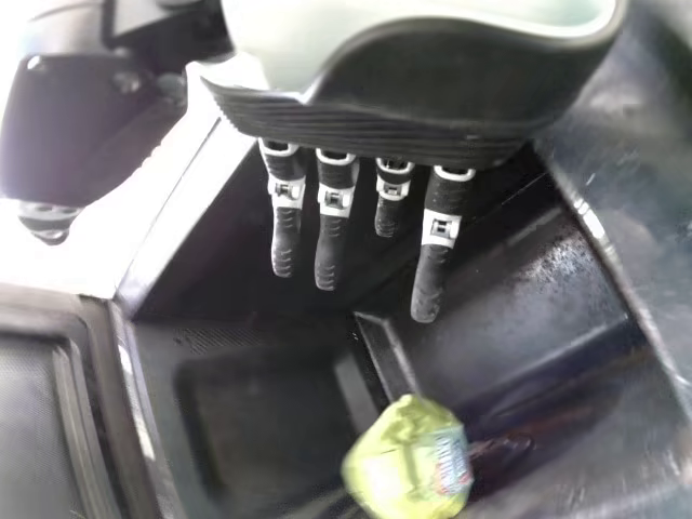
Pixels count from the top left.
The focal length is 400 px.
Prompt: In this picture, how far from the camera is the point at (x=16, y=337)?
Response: 185 millimetres

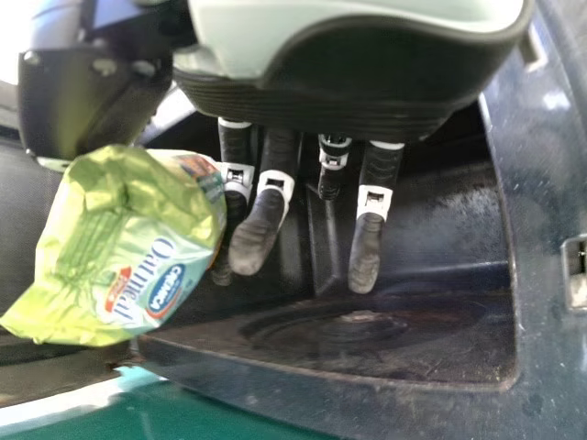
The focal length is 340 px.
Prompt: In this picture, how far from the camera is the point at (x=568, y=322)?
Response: 85 millimetres

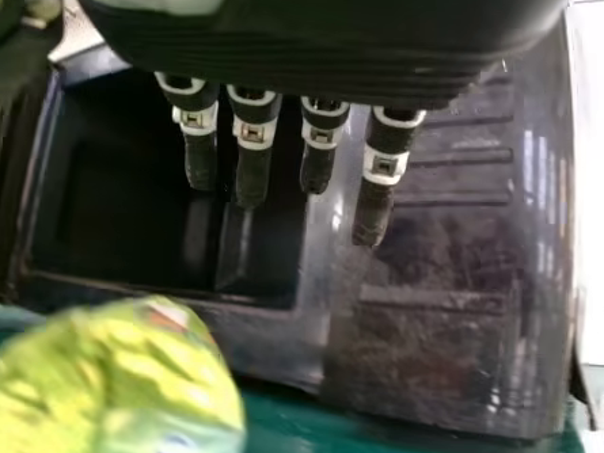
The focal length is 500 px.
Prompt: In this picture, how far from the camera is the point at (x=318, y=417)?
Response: 228 millimetres

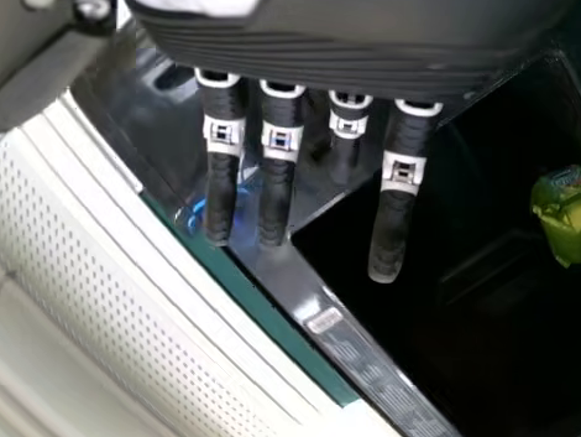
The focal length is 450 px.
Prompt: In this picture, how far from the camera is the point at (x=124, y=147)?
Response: 209 millimetres

